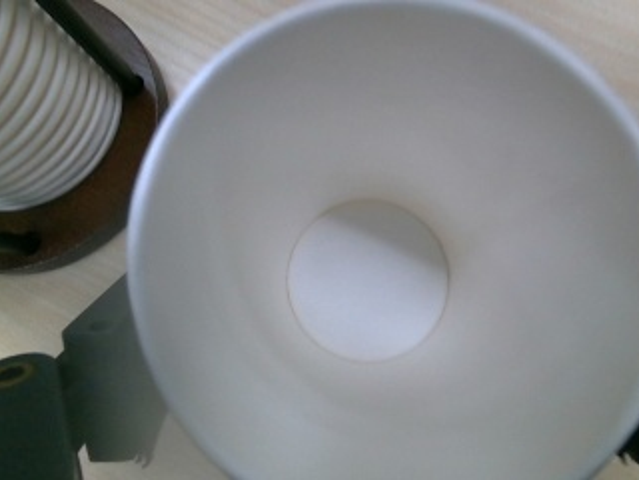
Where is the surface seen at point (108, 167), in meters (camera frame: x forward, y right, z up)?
(0.148, -0.072, 0.025)

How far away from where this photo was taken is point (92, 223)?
146 mm

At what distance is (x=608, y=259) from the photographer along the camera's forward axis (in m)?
0.08

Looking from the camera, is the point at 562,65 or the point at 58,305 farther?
the point at 58,305

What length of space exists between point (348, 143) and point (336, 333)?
6.4 cm

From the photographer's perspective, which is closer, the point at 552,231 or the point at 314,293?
the point at 552,231

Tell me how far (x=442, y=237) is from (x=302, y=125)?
6.4 cm

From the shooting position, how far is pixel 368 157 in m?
0.12

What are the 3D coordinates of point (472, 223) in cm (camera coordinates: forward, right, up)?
(10.6, 3.7, 0.4)

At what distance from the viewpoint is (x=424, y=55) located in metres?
0.08

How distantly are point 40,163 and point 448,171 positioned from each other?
0.12 m

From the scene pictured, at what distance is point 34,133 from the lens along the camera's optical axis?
119 millimetres

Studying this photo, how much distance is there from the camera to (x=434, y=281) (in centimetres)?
14.4

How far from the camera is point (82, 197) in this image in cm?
14.7

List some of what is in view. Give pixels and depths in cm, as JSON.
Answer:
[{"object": "single white paper cup", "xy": [402, 261], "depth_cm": 14.6}]

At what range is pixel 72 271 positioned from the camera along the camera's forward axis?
15.5 centimetres

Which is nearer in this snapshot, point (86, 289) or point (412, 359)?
point (412, 359)

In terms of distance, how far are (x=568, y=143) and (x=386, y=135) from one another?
0.04 metres
